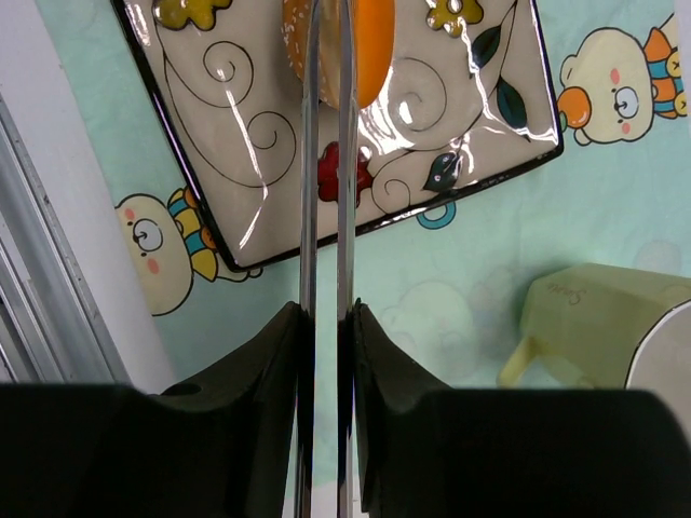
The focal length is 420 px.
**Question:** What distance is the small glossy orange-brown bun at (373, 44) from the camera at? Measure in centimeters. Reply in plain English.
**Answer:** It's roughly 19.1 centimeters from the lens.

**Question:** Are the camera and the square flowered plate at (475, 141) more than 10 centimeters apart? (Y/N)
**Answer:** Y

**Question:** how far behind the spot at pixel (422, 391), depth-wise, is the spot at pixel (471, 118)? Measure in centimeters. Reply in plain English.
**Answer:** Around 16.9 centimeters, I think.

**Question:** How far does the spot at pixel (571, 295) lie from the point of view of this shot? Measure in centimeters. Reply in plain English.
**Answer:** The spot at pixel (571, 295) sits about 22.6 centimeters away.

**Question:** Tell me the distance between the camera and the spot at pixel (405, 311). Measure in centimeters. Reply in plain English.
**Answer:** Its depth is about 27.4 centimeters.

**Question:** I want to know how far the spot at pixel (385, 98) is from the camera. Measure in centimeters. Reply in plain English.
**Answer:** Depth: 24.2 centimeters.

